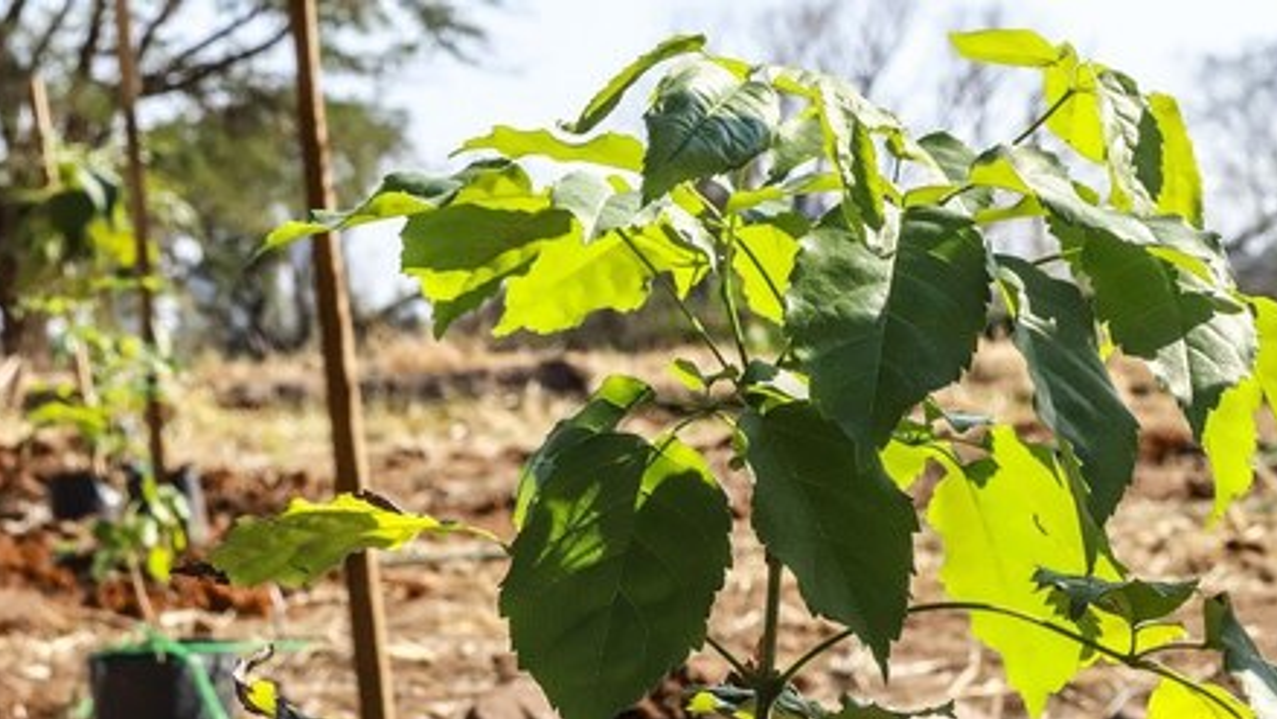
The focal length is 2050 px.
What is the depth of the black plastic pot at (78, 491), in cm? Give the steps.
Edges: (47, 494), (121, 494)
Real size ≈ 29.8 cm
Size in the image = 121 - 47 = 74 px
Distance from the camera = focal length × real size / size in the image = 2050 × 29.8 / 74 = 825.5 cm
